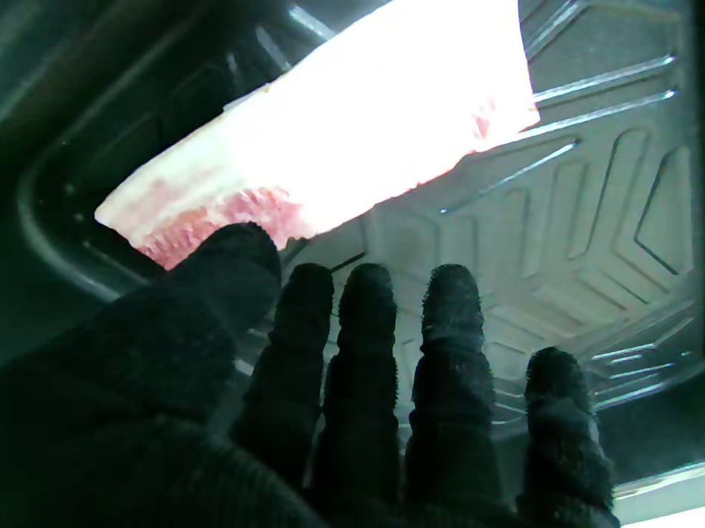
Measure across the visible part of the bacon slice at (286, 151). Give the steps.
True size ≈ 14.9 cm
Edge pixels: (120, 233), (521, 36)
Size in pixels = √((521 - 120)² + (233 - 36)²) = 447 px
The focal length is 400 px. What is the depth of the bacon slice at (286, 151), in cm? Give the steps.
Distance = focal length × true size / size in pixels = 400 × 14.9 / 447 = 13.3 cm
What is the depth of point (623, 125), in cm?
14.2
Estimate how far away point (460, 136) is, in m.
0.14
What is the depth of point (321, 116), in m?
0.13
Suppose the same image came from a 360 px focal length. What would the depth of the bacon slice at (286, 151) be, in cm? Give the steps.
Distance = focal length × true size / size in pixels = 360 × 14.9 / 447 = 12.0 cm
